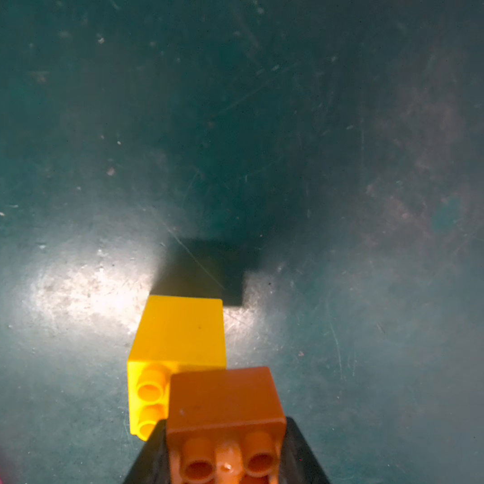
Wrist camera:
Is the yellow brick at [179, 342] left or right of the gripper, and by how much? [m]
About 0.013 meters left, I think.
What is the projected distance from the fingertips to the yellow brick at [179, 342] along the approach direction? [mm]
19 millimeters more.
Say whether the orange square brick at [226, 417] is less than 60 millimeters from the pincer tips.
Yes
